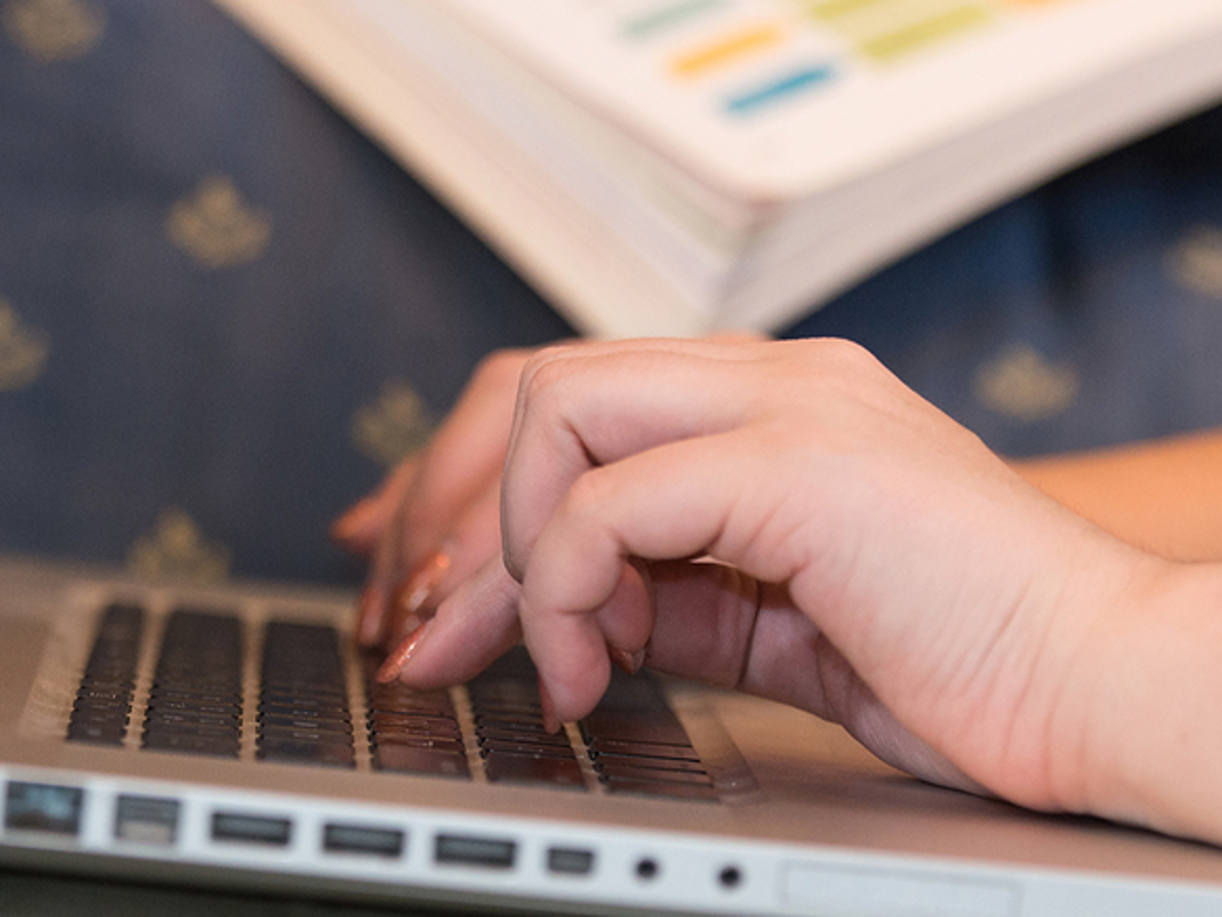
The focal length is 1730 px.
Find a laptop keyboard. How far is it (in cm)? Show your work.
Location: (363, 719)
Endpoints: (86, 675), (699, 758)
Size in pixels = sqrt((699 - 86)^2 + (758 - 675)^2) = 619 px
True size ≈ 10.0 cm
Distance = focal length * true size / size in pixels = 1730 * 10.0 / 619 = 27.9 cm
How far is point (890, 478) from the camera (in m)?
0.243
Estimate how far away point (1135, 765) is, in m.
0.245
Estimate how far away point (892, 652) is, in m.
0.254
